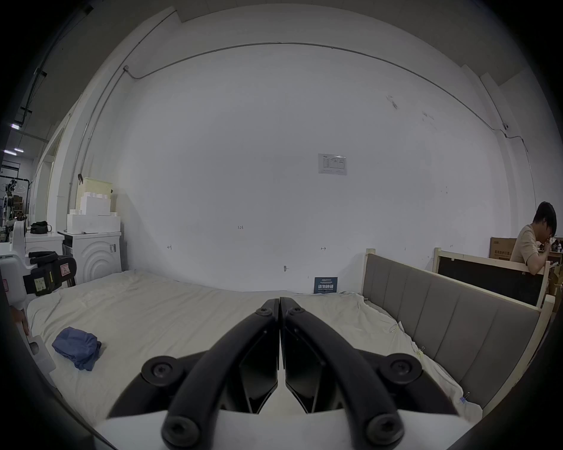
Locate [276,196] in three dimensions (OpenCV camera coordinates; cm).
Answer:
(-3.5, -20.5, 120.1)

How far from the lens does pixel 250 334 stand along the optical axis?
65 millimetres

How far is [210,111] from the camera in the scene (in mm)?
1214

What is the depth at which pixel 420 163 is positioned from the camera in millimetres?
1171

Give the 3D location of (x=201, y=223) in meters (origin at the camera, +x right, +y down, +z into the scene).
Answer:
(-0.614, -0.015, 1.210)

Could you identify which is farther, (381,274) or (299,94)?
(299,94)

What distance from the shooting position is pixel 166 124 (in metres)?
1.22

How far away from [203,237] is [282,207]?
0.64m

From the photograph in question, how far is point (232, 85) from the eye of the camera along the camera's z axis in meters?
1.21

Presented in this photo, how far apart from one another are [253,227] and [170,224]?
2.387 feet

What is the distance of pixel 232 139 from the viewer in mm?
1209

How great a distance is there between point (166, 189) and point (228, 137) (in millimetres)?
685

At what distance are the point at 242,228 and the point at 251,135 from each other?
2.438 ft

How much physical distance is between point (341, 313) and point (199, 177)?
1.36 m

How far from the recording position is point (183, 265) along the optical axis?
3.960ft

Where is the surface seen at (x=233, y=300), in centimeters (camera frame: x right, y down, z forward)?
(-29.8, 47.1, 95.9)

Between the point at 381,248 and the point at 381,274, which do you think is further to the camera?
the point at 381,248

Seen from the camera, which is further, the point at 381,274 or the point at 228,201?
the point at 228,201

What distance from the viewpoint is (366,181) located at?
1.19 metres

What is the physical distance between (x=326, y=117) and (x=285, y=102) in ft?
1.24

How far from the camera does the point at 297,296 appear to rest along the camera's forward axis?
3.522 ft
